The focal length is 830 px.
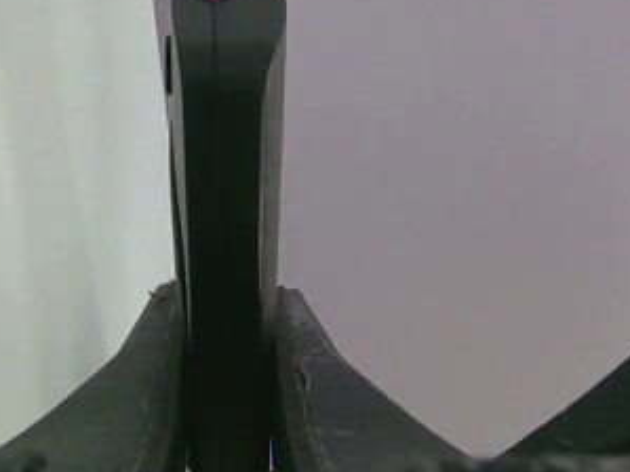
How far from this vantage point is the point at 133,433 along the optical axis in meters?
0.09

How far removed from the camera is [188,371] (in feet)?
0.35

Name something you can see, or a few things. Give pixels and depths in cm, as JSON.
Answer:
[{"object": "remote", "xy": [228, 150], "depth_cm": 9.0}]

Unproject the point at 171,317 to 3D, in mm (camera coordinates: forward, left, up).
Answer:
(128, 22, -13)

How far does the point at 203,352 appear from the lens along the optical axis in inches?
4.12

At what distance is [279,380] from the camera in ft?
0.34

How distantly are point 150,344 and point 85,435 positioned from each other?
31 millimetres

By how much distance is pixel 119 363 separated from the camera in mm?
107

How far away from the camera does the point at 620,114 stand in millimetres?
700

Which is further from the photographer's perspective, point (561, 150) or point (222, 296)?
point (561, 150)

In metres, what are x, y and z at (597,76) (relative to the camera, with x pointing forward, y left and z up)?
(0.690, -0.231, 0.132)

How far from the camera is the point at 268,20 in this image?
0.09 m

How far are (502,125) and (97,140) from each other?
0.37 meters

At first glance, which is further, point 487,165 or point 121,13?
point 487,165

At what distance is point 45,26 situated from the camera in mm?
394

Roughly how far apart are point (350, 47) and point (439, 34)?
7.4 centimetres

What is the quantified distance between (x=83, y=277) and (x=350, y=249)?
13.89 inches

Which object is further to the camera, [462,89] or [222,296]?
[462,89]
